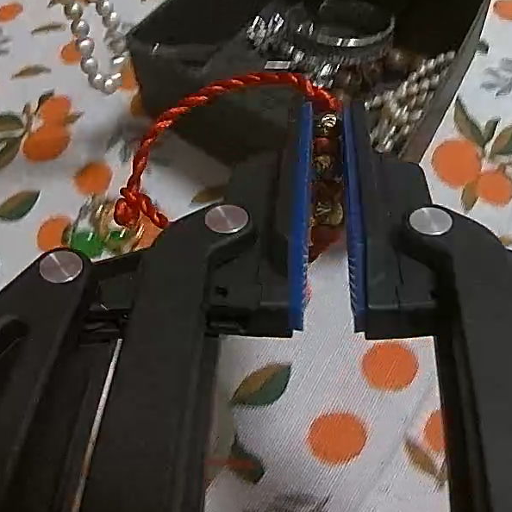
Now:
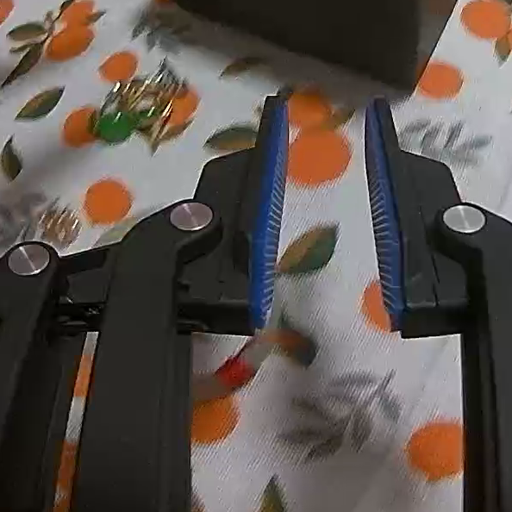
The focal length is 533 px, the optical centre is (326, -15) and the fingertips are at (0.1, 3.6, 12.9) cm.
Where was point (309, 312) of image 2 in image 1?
[260, 438]
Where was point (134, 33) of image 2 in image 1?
[109, 143]
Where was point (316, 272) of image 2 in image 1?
[268, 405]
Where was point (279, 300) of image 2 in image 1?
[233, 427]
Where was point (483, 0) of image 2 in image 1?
[456, 141]
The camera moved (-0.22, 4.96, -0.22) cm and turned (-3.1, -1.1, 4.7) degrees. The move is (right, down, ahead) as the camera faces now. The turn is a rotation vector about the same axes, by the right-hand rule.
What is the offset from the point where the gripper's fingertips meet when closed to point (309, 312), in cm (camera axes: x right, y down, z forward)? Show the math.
Same point in image 1: (260, 438)
Lens distortion: too large to triangulate
Estimated depth ≈ 14.7 cm
Right of the camera ≈ -0.5 cm
Down from the camera ≈ 10.5 cm
Offset = (right, down, depth) - fingertips = (-0.5, 10.5, 14.7) - (0.1, 3.6, 12.9) = (-0.6, 6.9, 1.8) cm
Between the fingers? no
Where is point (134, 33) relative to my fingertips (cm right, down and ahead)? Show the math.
Same point in image 1: (109, 143)
Lens distortion: too large to triangulate
Estimated depth ≈ 24.7 cm
Right of the camera ≈ -9.3 cm
Down from the camera ≈ 2.3 cm
Offset = (right, down, depth) - fingertips = (-9.3, 2.3, 24.7) - (0.1, 3.6, 12.9) = (-9.4, -1.3, 11.8) cm
Between the fingers? no
